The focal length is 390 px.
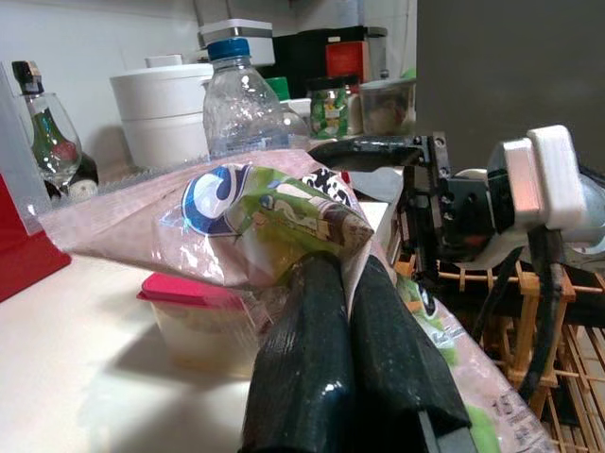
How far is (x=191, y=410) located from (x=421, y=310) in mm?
177

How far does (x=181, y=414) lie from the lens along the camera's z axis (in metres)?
0.233

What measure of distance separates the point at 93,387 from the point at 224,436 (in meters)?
0.105

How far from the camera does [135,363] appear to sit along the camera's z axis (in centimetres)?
27.7

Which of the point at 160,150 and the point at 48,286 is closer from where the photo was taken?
the point at 48,286

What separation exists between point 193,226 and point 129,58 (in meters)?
0.845

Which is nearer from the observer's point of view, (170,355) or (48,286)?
(170,355)

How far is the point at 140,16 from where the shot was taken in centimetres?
82.3

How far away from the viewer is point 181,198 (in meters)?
0.109

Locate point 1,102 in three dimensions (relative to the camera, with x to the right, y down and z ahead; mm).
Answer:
(-301, -127, 378)

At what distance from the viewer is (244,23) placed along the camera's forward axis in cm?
95.4

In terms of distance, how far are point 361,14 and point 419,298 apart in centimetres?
124.8

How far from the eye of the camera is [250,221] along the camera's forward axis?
10.3cm

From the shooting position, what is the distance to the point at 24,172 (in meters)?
0.402

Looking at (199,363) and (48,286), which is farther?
(48,286)

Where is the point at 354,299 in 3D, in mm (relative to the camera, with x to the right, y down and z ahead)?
(9, 13, 70)

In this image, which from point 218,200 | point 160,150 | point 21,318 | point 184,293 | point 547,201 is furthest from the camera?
point 160,150

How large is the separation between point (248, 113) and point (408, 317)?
0.762 feet

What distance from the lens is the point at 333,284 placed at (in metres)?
0.071

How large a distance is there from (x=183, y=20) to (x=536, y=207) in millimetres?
976

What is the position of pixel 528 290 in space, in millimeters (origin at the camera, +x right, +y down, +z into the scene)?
(393, 106, 668)

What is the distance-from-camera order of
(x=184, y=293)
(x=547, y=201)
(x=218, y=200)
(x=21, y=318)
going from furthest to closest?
(x=21, y=318) → (x=184, y=293) → (x=547, y=201) → (x=218, y=200)

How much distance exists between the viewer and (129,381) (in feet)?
0.855
